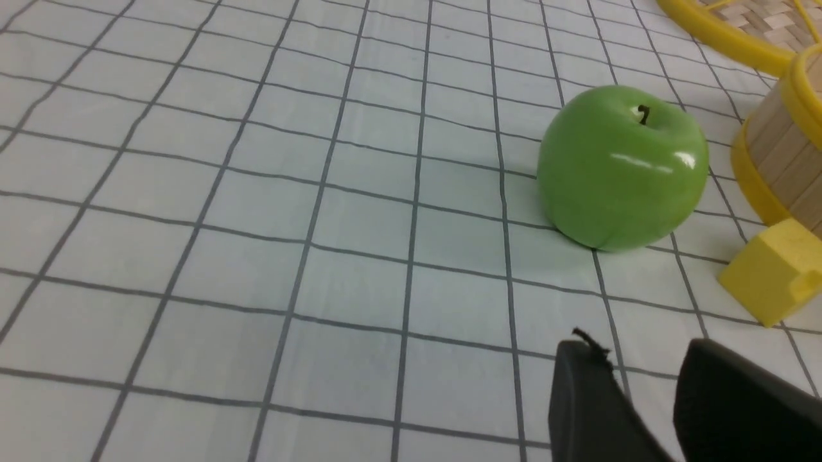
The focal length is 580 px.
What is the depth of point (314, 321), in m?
0.234
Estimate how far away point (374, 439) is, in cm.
20.6
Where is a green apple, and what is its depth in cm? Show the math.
Location: (623, 148)
Edge pixels: (544, 134), (694, 207)
Size in the image = √((694 - 544)² + (207 - 134)²) = 167 px
Physical size ≈ 7.7 cm
Distance from the camera = focal length · physical size / size in the image = 580 · 7.7 / 167 = 26.7 cm
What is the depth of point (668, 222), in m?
0.272
